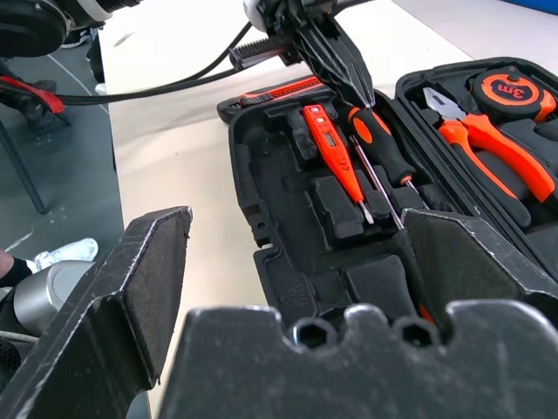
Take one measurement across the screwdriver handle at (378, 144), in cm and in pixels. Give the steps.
Actual span ≈ 2.3 cm
Edge pixels: (366, 153), (392, 136)
Apparent span = sqrt((392 - 366)^2 + (153 - 136)^2) = 31 px
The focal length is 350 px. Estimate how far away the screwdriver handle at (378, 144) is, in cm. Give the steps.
Distance = focal length * actual span / apparent span = 350 * 2.3 / 31 = 26.0 cm
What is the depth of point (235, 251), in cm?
23.7
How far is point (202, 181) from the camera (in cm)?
28.0
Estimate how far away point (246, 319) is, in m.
0.05
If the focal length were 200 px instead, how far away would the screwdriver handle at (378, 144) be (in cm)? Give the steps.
Distance = focal length * actual span / apparent span = 200 * 2.3 / 31 = 14.8 cm
